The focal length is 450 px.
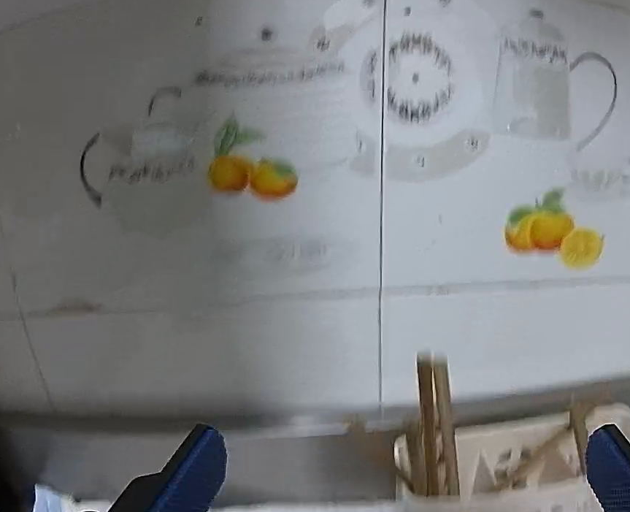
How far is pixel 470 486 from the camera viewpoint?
0.988ft

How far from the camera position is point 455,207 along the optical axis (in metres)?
0.329

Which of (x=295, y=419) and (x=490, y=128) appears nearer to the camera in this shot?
(x=490, y=128)

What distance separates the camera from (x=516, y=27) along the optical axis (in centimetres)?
28.5

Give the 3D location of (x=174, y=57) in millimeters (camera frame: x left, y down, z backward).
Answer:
(107, -143, -294)

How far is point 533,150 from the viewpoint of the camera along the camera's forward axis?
1.030 feet

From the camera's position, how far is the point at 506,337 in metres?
0.363

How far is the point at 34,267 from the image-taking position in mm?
340

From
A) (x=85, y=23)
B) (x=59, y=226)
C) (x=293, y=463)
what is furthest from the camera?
(x=293, y=463)

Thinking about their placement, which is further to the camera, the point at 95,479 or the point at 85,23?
the point at 95,479

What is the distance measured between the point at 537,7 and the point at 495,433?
33.1 centimetres

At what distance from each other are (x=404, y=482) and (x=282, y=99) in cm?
26.9

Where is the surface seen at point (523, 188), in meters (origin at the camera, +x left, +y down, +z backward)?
(-0.161, -0.056, -0.324)

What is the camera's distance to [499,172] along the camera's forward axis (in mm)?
320

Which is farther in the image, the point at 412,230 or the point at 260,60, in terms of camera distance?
the point at 412,230

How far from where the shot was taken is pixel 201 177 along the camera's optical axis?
321 mm

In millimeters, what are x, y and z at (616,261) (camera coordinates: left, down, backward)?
(-270, -1, -341)

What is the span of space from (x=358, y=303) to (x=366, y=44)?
0.196 metres

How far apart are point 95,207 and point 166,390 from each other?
0.169 m

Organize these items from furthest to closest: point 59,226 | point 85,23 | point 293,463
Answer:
point 293,463 > point 59,226 > point 85,23

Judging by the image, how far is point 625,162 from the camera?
31.4cm

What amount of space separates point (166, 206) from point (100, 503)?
30.9cm

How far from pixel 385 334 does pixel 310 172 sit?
0.471ft
